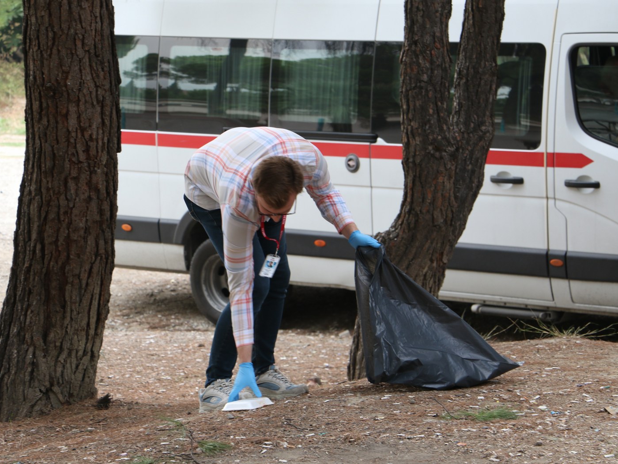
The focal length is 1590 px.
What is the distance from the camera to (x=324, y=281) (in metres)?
13.0

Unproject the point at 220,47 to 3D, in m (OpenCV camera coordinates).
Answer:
(-0.72, -1.52, 13.09)

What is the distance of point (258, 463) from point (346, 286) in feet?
23.3

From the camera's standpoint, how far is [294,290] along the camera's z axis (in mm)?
16564

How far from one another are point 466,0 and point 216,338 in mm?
2606

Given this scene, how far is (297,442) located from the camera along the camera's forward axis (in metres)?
6.16

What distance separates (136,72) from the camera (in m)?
13.7

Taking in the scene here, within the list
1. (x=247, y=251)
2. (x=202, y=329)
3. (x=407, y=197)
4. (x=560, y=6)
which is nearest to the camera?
(x=247, y=251)

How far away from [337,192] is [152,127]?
6168 millimetres

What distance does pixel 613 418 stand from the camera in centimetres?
646

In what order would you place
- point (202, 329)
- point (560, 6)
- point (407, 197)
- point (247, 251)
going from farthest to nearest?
point (202, 329), point (560, 6), point (407, 197), point (247, 251)

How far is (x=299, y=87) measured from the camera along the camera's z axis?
1275 centimetres

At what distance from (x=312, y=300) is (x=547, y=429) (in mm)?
9655

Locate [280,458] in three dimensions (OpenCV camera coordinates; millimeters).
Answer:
(-105, 831, 5856)

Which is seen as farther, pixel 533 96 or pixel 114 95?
pixel 533 96

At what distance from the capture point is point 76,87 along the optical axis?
7.16 metres

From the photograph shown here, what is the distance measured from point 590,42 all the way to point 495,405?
4704mm

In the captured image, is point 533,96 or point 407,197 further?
point 533,96

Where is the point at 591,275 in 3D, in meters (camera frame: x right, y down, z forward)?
(2.00, 0.31, 11.27)

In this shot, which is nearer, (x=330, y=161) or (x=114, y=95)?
(x=114, y=95)

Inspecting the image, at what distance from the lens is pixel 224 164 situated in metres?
6.91

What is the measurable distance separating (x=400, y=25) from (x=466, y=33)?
116 inches

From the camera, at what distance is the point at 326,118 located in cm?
1256
